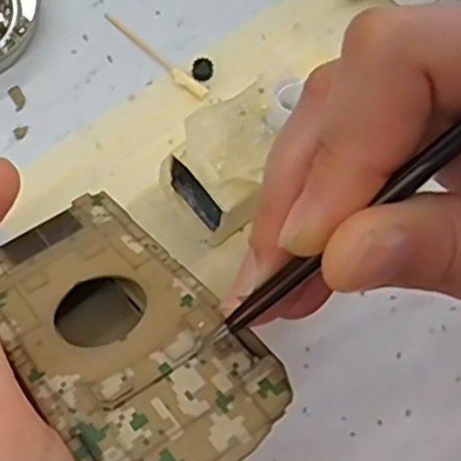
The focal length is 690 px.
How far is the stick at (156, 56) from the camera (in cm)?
29.3
